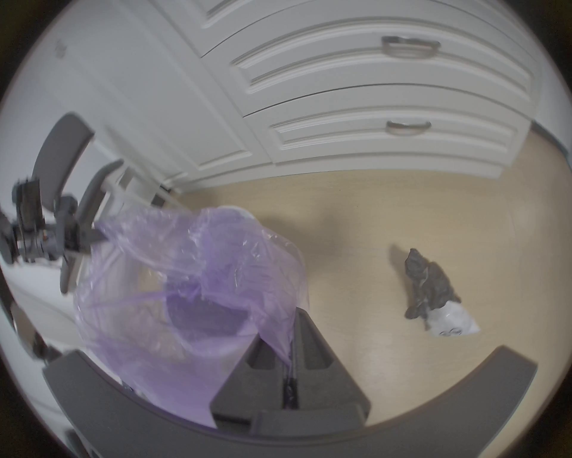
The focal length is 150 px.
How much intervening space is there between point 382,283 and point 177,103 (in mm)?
715

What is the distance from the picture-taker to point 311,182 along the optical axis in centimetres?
50.4

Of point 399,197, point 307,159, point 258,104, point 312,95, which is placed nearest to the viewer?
point 312,95

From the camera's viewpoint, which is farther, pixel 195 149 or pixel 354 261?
pixel 195 149

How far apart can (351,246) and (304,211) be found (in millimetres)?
176

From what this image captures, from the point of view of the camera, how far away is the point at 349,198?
0.427 metres

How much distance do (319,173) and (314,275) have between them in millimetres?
334

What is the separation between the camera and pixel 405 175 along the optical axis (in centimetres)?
37.8

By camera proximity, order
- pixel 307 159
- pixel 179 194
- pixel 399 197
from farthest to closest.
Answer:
pixel 179 194
pixel 307 159
pixel 399 197

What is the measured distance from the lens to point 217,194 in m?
0.699

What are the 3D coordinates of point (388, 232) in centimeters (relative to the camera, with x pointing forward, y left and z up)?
(34.6, -26.2, -0.8)

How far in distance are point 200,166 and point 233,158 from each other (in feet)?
0.620

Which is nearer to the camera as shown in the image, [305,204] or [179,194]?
[305,204]

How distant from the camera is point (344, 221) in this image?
1.331 feet

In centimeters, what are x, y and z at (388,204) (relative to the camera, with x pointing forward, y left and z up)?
(37.3, -28.3, 6.9)

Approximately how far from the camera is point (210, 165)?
0.566 meters

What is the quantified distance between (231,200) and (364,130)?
54.7 centimetres

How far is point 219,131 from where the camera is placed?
399 millimetres

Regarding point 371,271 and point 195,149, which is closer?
point 371,271

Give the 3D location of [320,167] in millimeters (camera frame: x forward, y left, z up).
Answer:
(481, -115, 205)

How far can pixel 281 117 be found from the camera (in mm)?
331

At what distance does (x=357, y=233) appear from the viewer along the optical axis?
37.9 centimetres

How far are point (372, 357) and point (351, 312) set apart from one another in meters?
0.114
